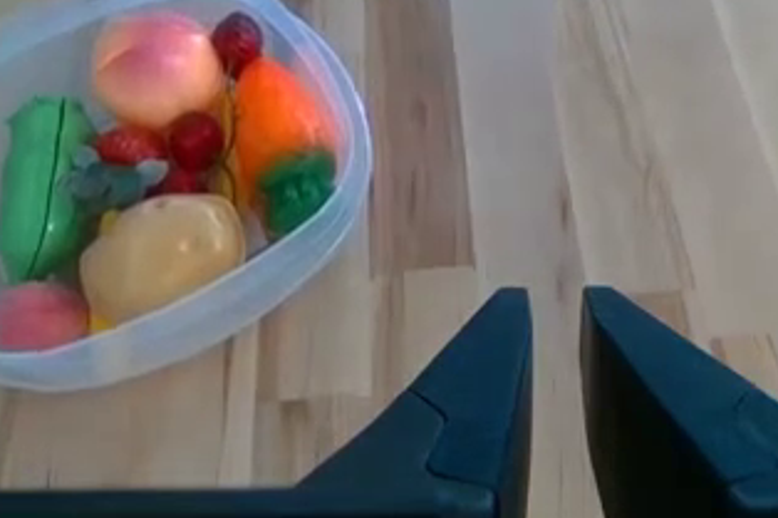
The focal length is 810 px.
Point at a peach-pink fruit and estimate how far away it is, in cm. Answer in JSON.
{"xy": [157, 65], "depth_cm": 33.2}
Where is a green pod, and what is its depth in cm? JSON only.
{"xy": [45, 226], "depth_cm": 30.6}
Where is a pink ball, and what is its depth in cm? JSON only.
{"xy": [40, 313], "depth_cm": 28.6}
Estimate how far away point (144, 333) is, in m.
0.267
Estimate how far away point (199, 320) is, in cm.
27.9
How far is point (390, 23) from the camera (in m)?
0.407
